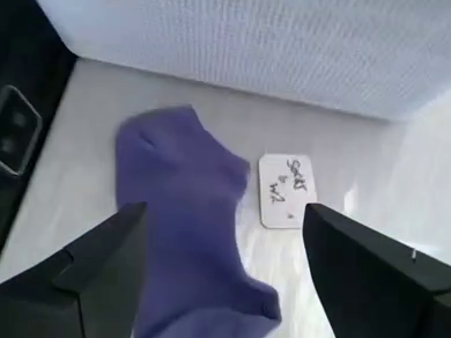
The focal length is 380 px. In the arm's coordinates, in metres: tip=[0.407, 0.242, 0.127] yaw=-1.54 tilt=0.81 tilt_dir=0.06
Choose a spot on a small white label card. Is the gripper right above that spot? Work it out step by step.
Small white label card: at (286, 190)
Where the gripper would land: (218, 277)
Gap right in the picture ≈ 0.047 m
Gap up in the picture ≈ 0.058 m
Picture right, in the arm's axes = (cos(yaw), sin(yaw)) = (cos(-1.54), sin(-1.54)) = (0.031, -1.000)
Picture up, in the arm's axes = (-sin(yaw), cos(yaw)) = (1.000, 0.031)
Move = gap right * picture right + gap up * picture up = 0.047 * (0.031, -1.000) + 0.058 * (1.000, 0.031) = (0.059, -0.045) m
Goal = tip + move = (0.407, 0.242) + (0.059, -0.045) = (0.466, 0.197) m
Distance to move = sqrt(0.059^2 + (-0.045)^2) = 0.074 m
Lined up (within 0.02 m)? 0.074 >= 0.02, so no
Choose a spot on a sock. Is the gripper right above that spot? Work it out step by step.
Sock: at (189, 241)
Where the gripper would land: (218, 277)
Gap right in the picture ≈ -0.016 m
Gap up in the picture ≈ 0.021 m
Picture right, in the arm's axes = (cos(yaw), sin(yaw)) = (cos(-1.54), sin(-1.54)) = (0.031, -1.000)
Picture up, in the arm's axes = (-sin(yaw), cos(yaw)) = (1.000, 0.031)
Move = gap right * picture right + gap up * picture up = -0.016 * (0.031, -1.000) + 0.021 * (1.000, 0.031) = (0.021, 0.017) m
Goal = tip + move = (0.407, 0.242) + (0.021, 0.017) = (0.428, 0.259) m
Distance to move = sqrt(0.021^2 + 0.017^2) = 0.027 m
Lined up (within 0.02 m)? 0.027 >= 0.02, so no
